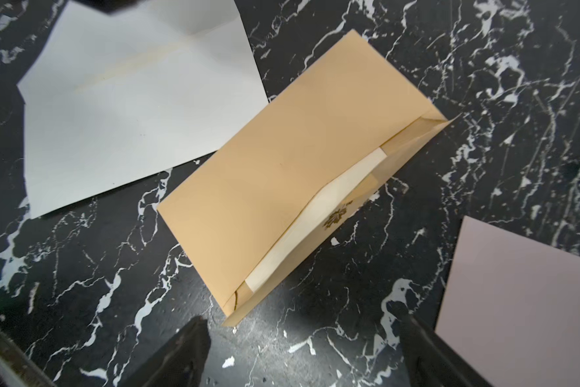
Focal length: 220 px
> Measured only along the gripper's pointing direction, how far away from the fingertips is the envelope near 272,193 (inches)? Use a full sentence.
The along-axis distance from the fingertips to the envelope near 272,193 works out to 4 in.
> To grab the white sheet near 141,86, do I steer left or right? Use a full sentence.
To line up with the white sheet near 141,86, the gripper must shift left.
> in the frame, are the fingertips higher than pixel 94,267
No.
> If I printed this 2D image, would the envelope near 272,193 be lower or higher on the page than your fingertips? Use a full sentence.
The envelope near 272,193 is higher in the 2D image.
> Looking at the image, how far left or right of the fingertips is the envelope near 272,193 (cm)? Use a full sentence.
The horizontal offset in the image from the tool tip to the envelope near 272,193 is 3 cm left.
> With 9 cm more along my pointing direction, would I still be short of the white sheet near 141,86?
Yes.
